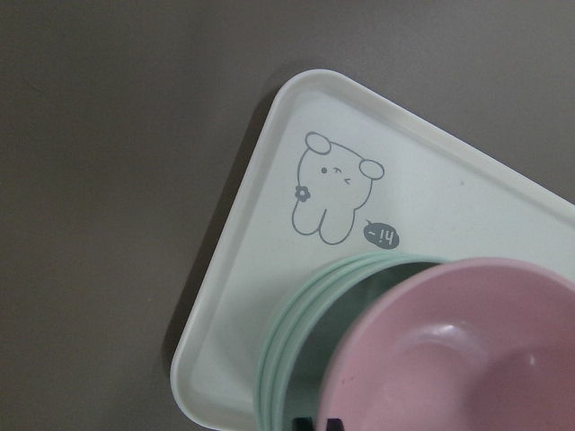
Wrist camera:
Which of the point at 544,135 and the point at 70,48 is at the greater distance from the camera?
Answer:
Of the point at 544,135 and the point at 70,48, the one farther from the camera is the point at 544,135.
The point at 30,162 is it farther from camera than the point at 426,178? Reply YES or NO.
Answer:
NO
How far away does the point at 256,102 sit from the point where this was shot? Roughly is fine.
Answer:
The distance from the camera to the point at 256,102 is 0.25 m.
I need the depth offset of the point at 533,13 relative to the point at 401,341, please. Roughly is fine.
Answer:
From the viewpoint, the point at 533,13 is farther than the point at 401,341 by approximately 0.11 m.
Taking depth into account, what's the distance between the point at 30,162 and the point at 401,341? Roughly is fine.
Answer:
The real-world distance between the point at 30,162 and the point at 401,341 is approximately 0.21 m.
